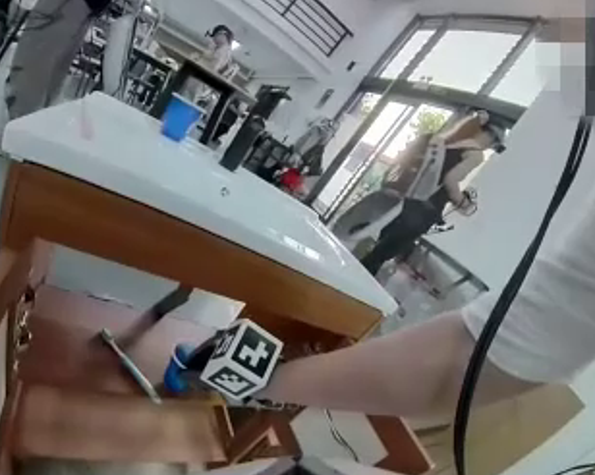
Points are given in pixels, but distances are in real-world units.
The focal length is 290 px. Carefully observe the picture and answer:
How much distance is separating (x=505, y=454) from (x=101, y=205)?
8.421ft

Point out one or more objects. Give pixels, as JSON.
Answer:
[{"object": "sink counter", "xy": [149, 157]}]

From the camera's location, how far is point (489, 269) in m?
2.215

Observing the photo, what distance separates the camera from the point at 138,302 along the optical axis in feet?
2.263

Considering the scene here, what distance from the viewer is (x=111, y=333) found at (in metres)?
0.491

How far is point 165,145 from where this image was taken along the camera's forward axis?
480mm

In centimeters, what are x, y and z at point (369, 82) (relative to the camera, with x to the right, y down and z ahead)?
(122.3, -275.9, 501.9)

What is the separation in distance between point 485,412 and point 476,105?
347.4cm

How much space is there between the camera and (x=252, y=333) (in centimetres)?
33.9

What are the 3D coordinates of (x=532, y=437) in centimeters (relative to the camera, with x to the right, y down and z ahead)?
(168.6, 128.8, 137.8)

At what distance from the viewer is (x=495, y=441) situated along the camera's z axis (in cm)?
152.5

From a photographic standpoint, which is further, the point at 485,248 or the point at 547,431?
the point at 485,248

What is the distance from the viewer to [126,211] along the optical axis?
0.270m

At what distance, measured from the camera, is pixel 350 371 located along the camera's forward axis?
1.013 feet

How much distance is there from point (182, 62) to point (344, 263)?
1720 millimetres

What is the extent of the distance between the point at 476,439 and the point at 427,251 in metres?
1.579

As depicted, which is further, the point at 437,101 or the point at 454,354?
the point at 437,101

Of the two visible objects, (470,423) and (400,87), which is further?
(400,87)
